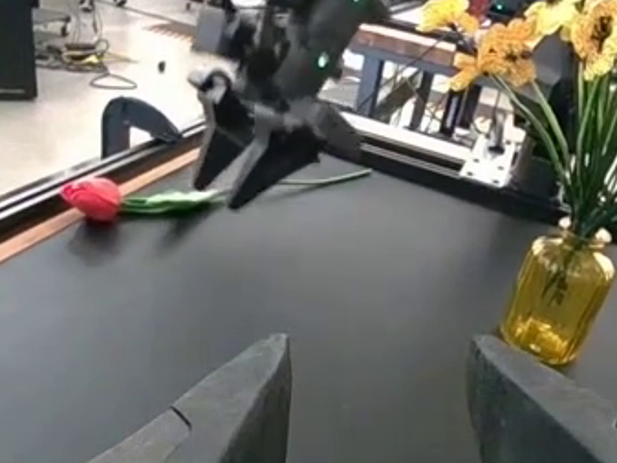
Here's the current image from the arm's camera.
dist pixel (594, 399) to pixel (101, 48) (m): 4.596
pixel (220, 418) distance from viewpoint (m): 0.071
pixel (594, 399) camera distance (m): 0.076
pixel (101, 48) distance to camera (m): 4.236
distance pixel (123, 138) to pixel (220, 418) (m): 0.636
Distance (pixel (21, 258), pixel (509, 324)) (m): 0.363
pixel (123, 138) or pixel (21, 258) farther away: pixel (123, 138)
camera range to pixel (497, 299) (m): 0.487
